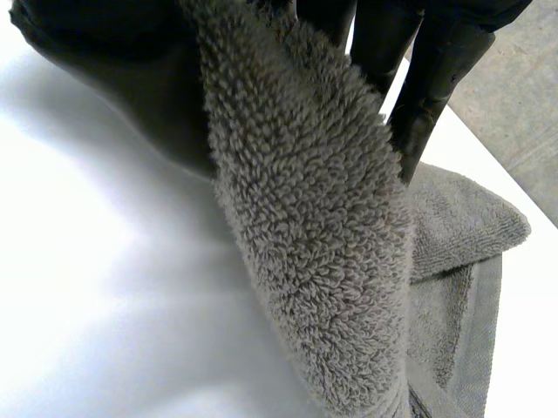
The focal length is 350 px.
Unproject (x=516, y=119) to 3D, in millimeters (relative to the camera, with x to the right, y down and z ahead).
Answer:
(426, -153, 601)

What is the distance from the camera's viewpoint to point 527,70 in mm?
586

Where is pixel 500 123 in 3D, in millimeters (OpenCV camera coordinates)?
(411, -152, 622)

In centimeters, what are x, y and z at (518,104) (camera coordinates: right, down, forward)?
(42.7, -17.8, 59.8)

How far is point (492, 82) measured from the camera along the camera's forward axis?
0.632m

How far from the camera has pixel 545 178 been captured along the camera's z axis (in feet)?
1.875

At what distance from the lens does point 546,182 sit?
1.872 feet

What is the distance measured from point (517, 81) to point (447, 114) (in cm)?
12.1

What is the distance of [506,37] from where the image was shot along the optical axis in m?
0.610

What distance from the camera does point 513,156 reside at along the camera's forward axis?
607 mm

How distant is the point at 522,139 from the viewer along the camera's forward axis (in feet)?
1.952

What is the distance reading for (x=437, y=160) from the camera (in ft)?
1.660

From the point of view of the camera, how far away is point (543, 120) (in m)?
0.570
